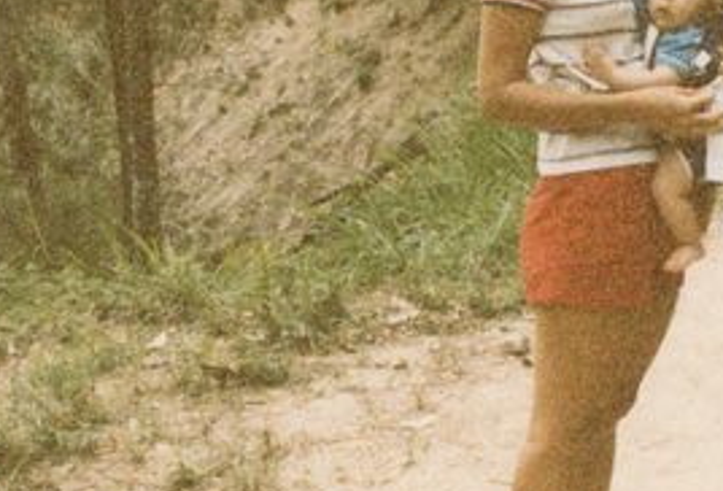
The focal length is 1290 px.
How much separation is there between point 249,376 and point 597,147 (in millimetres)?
2804

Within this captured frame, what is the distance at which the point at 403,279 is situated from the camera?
622 cm

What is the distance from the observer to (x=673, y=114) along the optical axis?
252 cm

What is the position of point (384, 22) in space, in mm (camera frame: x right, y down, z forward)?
(475, -4591, 26322)

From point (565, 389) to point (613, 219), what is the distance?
1.31ft

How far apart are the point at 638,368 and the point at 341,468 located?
180 centimetres

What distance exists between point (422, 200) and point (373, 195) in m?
0.80

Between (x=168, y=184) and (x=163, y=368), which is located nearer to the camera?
(x=163, y=368)

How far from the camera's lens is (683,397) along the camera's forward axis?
4.82 meters

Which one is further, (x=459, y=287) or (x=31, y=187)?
(x=31, y=187)

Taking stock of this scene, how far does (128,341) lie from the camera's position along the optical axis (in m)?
5.59

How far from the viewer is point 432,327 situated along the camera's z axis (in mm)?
5707

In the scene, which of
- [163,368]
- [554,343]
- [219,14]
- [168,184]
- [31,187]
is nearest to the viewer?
[554,343]

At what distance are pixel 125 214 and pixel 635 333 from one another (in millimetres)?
14695

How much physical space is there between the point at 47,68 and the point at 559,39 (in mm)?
21185

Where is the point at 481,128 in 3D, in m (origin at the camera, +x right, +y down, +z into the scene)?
(0.80, -0.78, 8.55)

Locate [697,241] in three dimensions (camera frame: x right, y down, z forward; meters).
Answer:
(0.70, -0.01, 2.66)

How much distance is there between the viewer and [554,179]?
8.90ft

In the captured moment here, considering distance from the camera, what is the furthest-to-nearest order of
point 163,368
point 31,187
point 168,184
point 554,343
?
1. point 168,184
2. point 31,187
3. point 163,368
4. point 554,343

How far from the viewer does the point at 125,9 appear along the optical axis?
48.0 ft

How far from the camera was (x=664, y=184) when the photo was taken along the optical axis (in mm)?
2630

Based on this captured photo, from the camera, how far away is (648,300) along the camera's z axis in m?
2.75

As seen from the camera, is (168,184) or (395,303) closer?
(395,303)
